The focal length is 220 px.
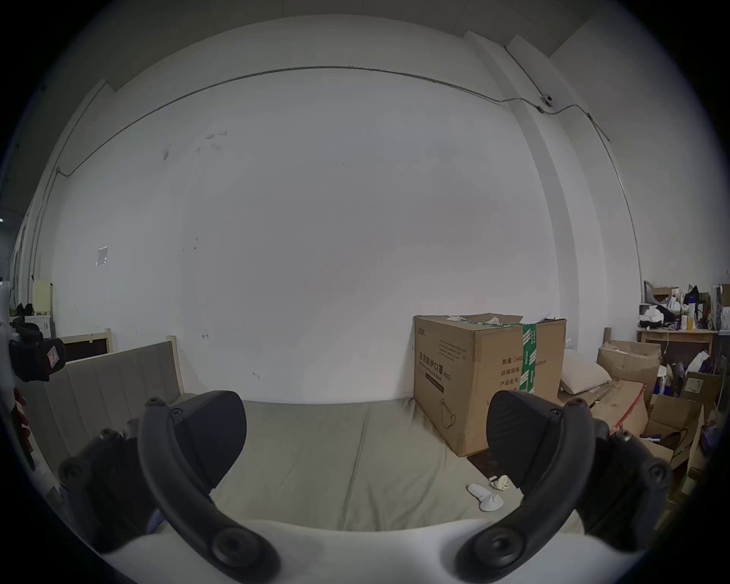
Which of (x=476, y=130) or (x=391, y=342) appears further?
(x=476, y=130)

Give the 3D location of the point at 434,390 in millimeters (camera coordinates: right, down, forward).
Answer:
(327, 461, 914)

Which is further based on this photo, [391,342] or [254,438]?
[391,342]

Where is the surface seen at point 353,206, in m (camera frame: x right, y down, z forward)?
(-0.069, -0.509, 1.213)

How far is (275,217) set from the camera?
1.157 m

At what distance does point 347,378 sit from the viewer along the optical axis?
1.172 meters

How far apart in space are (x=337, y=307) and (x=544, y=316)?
1.649m

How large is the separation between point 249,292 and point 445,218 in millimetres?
1269

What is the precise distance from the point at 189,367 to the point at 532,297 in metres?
2.501

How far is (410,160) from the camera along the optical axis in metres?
1.265

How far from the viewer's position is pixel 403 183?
1.253 metres

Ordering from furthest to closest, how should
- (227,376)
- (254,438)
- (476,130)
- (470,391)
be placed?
(476,130)
(227,376)
(254,438)
(470,391)

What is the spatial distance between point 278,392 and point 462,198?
1.710 m

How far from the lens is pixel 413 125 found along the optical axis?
1279 mm

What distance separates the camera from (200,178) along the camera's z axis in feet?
3.586

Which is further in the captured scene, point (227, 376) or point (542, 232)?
point (542, 232)

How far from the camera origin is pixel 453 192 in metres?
1.289

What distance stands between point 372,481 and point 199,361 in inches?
47.24

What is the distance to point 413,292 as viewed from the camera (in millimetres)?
1236

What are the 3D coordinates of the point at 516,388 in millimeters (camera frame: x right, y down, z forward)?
(566, 360, 625)

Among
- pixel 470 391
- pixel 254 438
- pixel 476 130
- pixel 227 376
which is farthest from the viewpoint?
pixel 476 130

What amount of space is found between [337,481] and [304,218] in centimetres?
126.0

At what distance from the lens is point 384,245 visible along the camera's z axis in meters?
1.226
